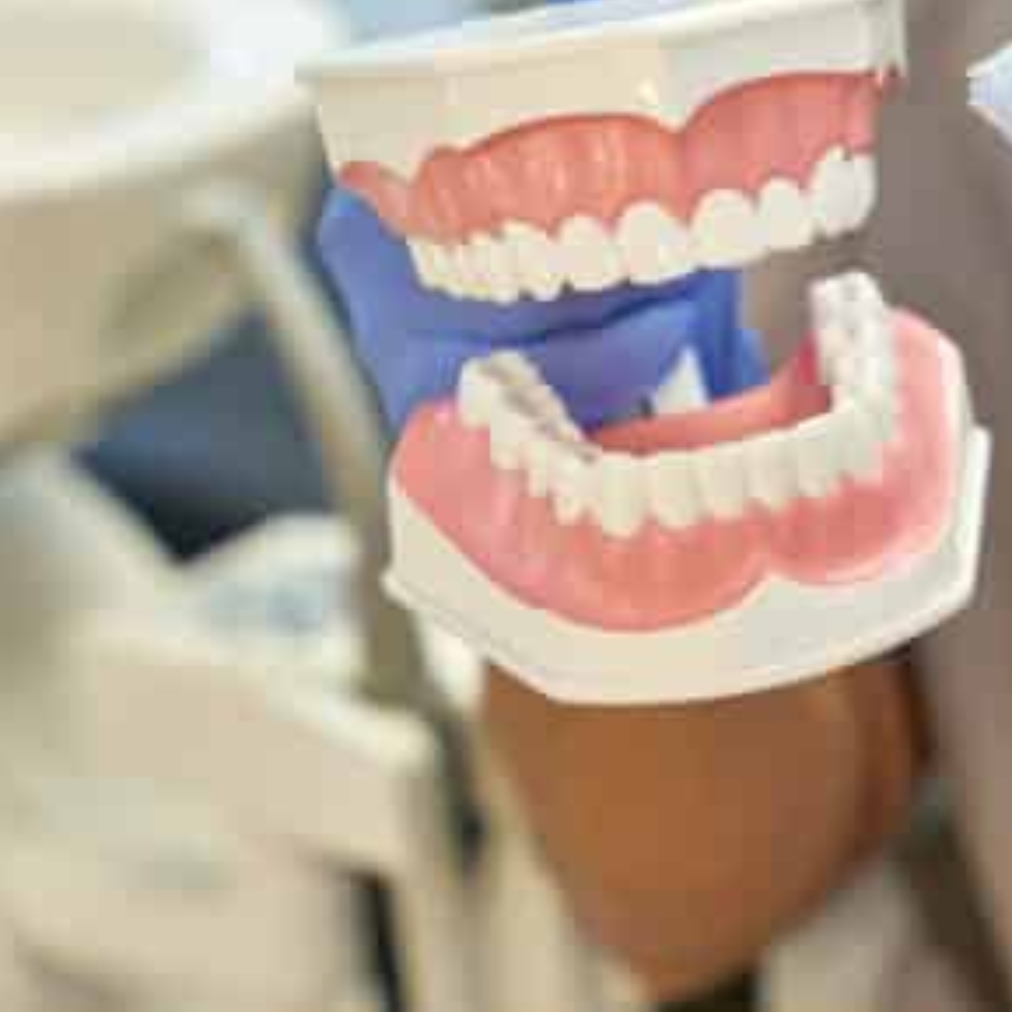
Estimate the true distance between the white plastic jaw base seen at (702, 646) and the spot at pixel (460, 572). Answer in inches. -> The white plastic jaw base seen at (702, 646) and the spot at pixel (460, 572) sit about 1.8 inches from each other.
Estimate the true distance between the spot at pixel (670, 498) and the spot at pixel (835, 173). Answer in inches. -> The spot at pixel (670, 498) and the spot at pixel (835, 173) sit about 2.4 inches from each other.
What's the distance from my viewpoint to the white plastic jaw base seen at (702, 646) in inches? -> From where the picture was taken, the white plastic jaw base seen at (702, 646) is about 22.7 inches away.
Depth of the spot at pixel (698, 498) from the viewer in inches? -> The distance from the camera to the spot at pixel (698, 498) is 22.9 inches.
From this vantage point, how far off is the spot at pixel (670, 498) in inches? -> The spot at pixel (670, 498) sits 22.9 inches from the camera.
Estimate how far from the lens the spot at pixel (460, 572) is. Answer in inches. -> From the viewpoint of this photo, the spot at pixel (460, 572) is 23.4 inches away.
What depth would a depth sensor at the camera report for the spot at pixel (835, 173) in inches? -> From the viewpoint of this photo, the spot at pixel (835, 173) is 23.4 inches away.
